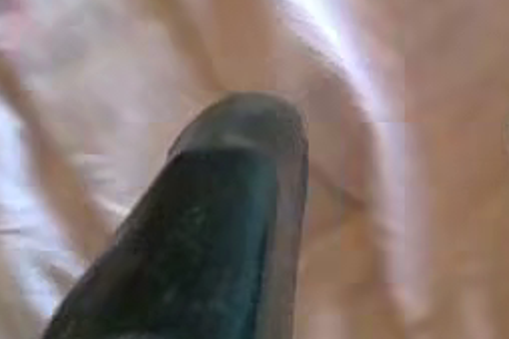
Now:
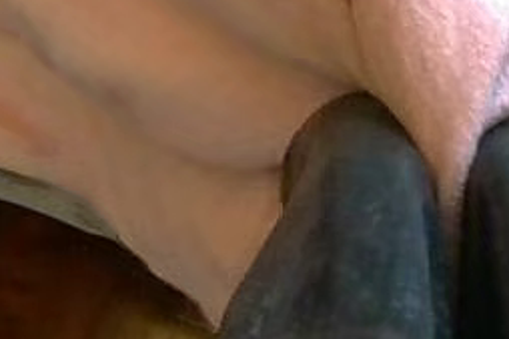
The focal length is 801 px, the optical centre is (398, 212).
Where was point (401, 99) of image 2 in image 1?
moved
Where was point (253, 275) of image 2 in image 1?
on the gripper
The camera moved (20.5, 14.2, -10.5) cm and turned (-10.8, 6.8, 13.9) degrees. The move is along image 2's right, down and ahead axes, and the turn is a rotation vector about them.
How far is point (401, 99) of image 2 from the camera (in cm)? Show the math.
Same point in image 1: it moved, so can't triangulate
Depth ~ 7.0 cm
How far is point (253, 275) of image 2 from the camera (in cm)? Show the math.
Same point in image 1: it moves with the camera, so can't triangulate
Depth ~ 6.7 cm
